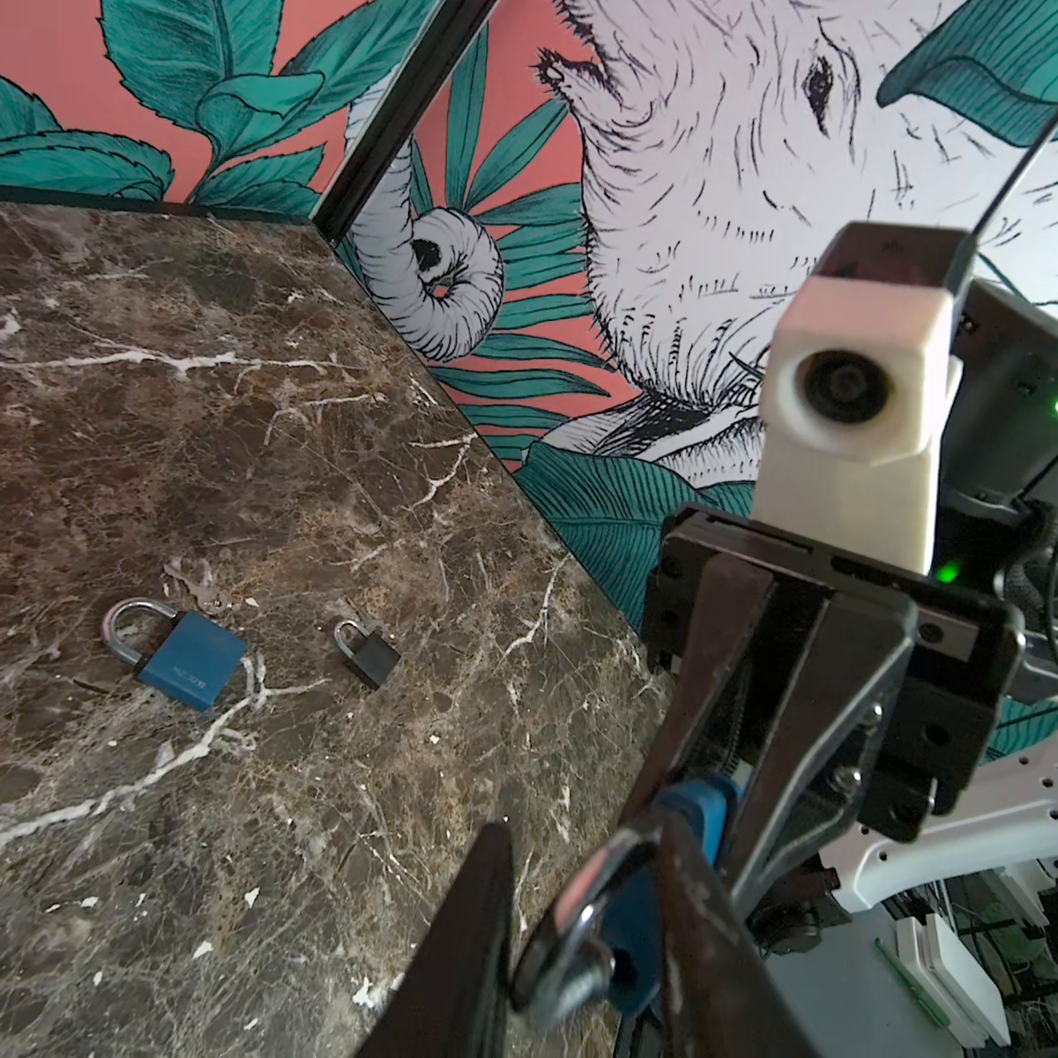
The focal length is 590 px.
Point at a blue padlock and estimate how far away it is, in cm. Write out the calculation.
Pixel: (190, 666)
Edges: (109, 610), (227, 682)
Span in the image = sqrt((227 - 109)^2 + (682 - 610)^2) = 138 px
Physical span ≈ 7.5 cm
Depth = focal length * physical span / span in the image = 590 * 7.5 / 138 = 32.1 cm
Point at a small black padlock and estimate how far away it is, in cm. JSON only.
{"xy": [373, 655], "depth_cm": 43.0}
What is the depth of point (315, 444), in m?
0.516
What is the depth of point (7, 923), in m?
0.246
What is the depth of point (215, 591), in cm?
38.2
